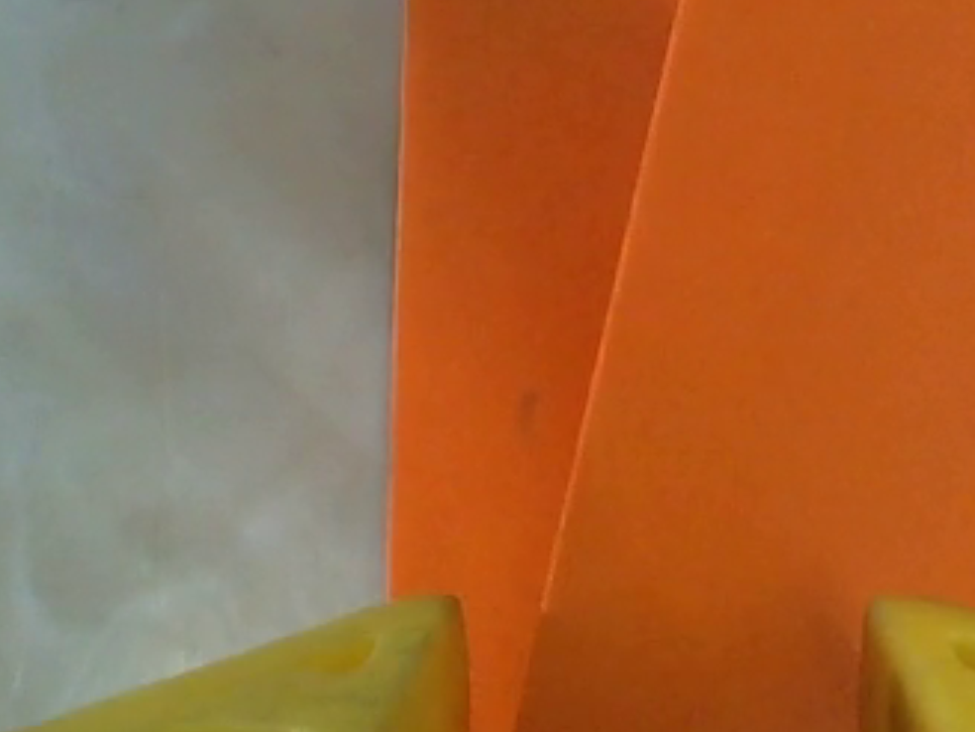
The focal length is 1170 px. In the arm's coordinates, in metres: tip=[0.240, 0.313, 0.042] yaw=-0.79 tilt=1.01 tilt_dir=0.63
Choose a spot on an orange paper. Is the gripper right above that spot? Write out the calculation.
Orange paper: at (795, 96)
Going straight down, the gripper lands at: (660, 663)
Gap right in the image ≈ 0.005 m
Gap up in the image ≈ 0.037 m
Image right, in the arm's axes = (cos(yaw), sin(yaw)) = (cos(-0.79), sin(-0.79)) = (0.704, -0.710)
Image up, in the arm's axes = (-sin(yaw), cos(yaw)) = (0.710, 0.704)
Move = gap right × image right + gap up × image up = 0.005 × (0.704, -0.710) + 0.037 × (0.710, 0.704) = (0.030, 0.022) m
Goal = tip + move = (0.240, 0.313) + (0.030, 0.022) = (0.270, 0.335) m
Length of the move = √(0.030² + 0.022²) = 0.037 m
Lined up (within 0.02 m)? 0.037 ≥ 0.02, so no
